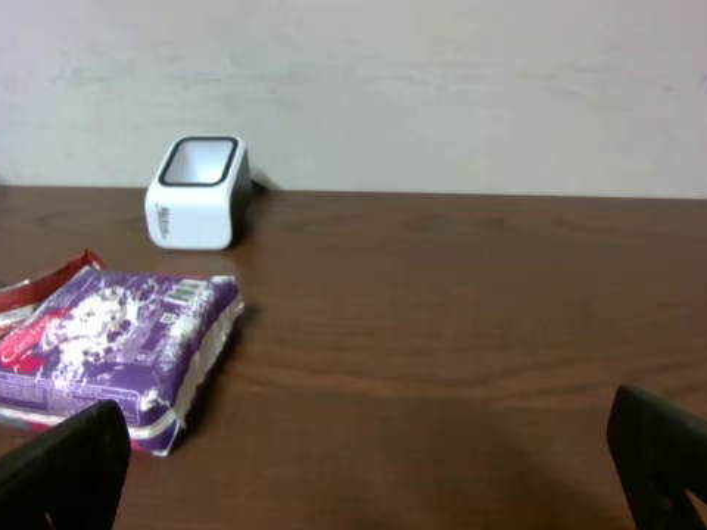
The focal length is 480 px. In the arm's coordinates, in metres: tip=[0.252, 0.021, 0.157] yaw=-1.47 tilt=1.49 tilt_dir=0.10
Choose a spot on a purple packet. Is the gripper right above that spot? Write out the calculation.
Purple packet: pixel (121, 339)
Going straight down, the gripper lands: below the image
Error right in the image ≈ -0.144 m
Error up in the image ≈ 0.159 m
Image right, in the arm's axes = (cos(yaw), sin(yaw)) = (cos(-1.47), sin(-1.47)) = (0.101, -0.995)
Image up, in the arm's axes = (-sin(yaw), cos(yaw)) = (0.995, 0.101)
Move = error right × image right + error up × image up = -0.144 × (0.101, -0.995) + 0.159 × (0.995, 0.101) = (0.144, 0.159) m
New position = tip + move = (0.252, 0.021) + (0.144, 0.159) = (0.396, 0.180) m
Length of the move = √(0.144² + 0.159²) = 0.215 m
Lined up (within 0.02 m)? 0.215 ≥ 0.02, so no
